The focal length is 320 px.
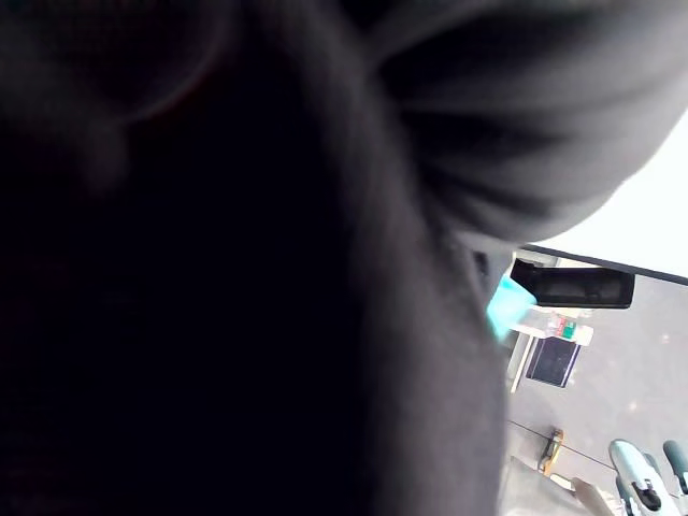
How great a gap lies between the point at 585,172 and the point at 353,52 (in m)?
0.052

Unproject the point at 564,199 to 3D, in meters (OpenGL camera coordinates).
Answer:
(0.046, 0.015, -0.070)

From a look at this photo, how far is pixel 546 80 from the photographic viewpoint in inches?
2.15

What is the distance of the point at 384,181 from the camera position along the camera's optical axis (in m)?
0.066

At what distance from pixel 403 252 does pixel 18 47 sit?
84 millimetres

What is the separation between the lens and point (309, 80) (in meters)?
0.066

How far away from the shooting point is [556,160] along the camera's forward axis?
0.064m

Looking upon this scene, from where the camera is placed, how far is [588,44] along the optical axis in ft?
0.164

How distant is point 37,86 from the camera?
0.210ft

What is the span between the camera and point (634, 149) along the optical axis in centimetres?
6.2

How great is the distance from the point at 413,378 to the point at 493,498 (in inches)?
1.10

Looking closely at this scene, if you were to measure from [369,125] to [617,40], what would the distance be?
0.041 metres

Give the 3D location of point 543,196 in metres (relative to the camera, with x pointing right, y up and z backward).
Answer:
(0.041, 0.016, -0.069)

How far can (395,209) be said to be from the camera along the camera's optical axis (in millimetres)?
66

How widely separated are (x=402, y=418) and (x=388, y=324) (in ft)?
0.057

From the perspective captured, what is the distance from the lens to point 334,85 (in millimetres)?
65

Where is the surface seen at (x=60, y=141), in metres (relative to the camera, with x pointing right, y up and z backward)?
(-0.062, 0.027, -0.068)

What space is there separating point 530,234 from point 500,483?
0.177 feet
